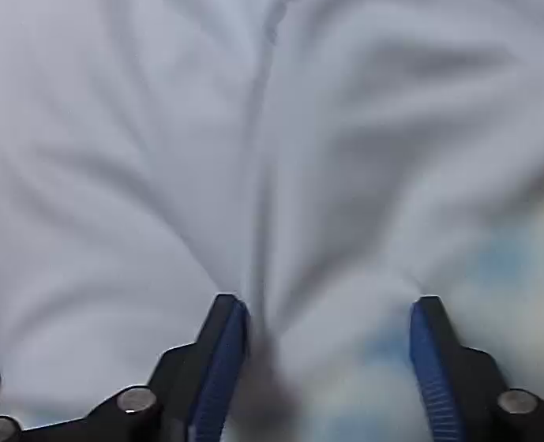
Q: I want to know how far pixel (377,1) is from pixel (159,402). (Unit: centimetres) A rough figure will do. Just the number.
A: 12
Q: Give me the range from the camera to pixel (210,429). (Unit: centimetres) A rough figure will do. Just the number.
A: 9
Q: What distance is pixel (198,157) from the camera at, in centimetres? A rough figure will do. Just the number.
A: 14
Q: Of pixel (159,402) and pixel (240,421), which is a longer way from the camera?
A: pixel (240,421)
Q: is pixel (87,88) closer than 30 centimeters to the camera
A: yes
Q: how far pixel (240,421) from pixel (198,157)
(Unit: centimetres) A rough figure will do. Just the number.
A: 8
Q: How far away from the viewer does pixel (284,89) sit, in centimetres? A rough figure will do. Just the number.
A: 14
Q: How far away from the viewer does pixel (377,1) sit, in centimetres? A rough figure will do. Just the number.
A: 13
